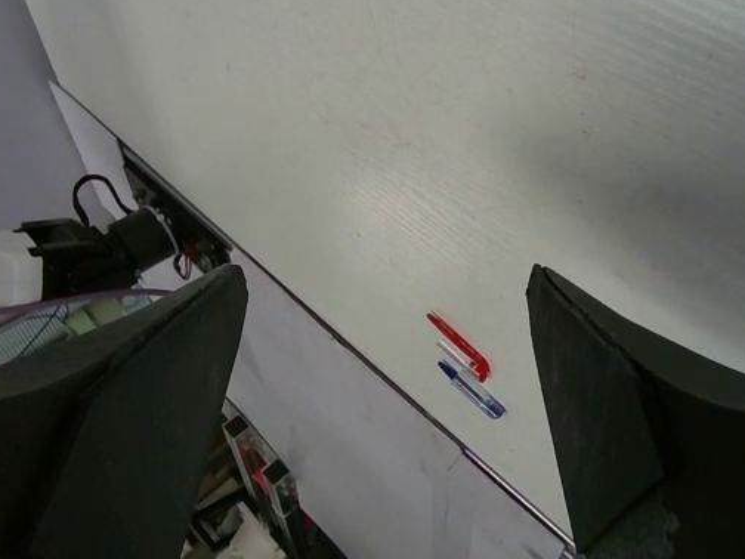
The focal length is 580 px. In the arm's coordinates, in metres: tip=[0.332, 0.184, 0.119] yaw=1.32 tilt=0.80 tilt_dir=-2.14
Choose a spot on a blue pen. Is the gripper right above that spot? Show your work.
Blue pen: at (472, 388)
Going straight down, the gripper lands at: (599, 130)
Offset right in the picture: about -0.046 m
Offset up in the picture: about -0.205 m
Picture right, in the arm's axes = (cos(yaw), sin(yaw)) = (cos(1.32), sin(1.32)) = (0.248, 0.969)
Picture up, in the arm's axes = (-sin(yaw), cos(yaw)) = (-0.969, 0.248)
Move = offset right * picture right + offset up * picture up = -0.046 * (0.248, 0.969) + (-0.205) * (-0.969, 0.248) = (0.187, -0.095) m
Goal = tip + move = (0.332, 0.184) + (0.187, -0.095) = (0.519, 0.089) m
Length of the move = sqrt(0.187^2 + (-0.095)^2) = 0.210 m
Lined up (within 0.02 m)? 0.210 >= 0.02, so no
